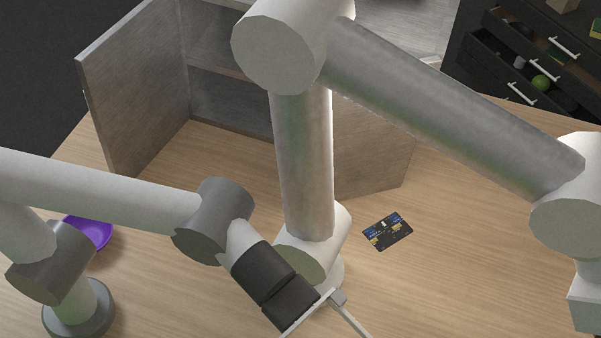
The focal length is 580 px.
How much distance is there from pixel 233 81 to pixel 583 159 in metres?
0.826

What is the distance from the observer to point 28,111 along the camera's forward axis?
2349mm

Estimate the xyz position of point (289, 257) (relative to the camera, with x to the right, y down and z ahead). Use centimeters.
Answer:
(-1.7, 13.5, 88.1)

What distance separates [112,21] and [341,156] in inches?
82.51

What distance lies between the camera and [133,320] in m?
0.951

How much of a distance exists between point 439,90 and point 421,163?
0.607 metres

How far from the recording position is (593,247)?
641 mm

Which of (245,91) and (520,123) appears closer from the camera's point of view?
(520,123)

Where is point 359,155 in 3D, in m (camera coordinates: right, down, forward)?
(0.104, -0.023, 1.023)

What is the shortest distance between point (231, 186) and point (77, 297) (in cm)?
29.9

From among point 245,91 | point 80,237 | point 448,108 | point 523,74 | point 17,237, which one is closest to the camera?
point 448,108

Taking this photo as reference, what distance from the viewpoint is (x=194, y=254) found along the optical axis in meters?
0.780

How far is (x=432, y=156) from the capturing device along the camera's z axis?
1.213 m

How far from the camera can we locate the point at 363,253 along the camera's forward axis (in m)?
1.057

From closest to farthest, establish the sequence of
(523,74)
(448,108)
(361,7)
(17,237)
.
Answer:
1. (448,108)
2. (17,237)
3. (361,7)
4. (523,74)

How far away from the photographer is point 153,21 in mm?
972

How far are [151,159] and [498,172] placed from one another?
73.5 cm

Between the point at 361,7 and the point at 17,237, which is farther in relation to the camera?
the point at 361,7

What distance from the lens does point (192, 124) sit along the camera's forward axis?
1229 millimetres

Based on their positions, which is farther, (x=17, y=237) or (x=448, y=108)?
(x=17, y=237)

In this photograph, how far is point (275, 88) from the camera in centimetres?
62.5

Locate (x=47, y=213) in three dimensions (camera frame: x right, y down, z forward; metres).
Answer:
(-0.469, 0.083, 1.069)

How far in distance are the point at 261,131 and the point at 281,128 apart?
51.4 centimetres
